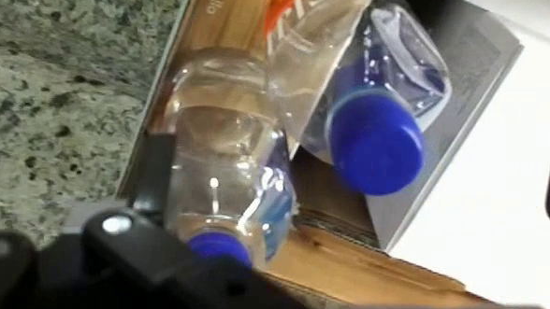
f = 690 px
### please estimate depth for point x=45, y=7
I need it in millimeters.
547

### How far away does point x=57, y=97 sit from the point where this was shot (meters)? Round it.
0.46

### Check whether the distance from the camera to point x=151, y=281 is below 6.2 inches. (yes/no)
Yes

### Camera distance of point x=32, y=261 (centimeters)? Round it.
11

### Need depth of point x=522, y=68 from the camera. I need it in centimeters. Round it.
36

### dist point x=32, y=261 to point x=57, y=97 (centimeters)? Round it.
37

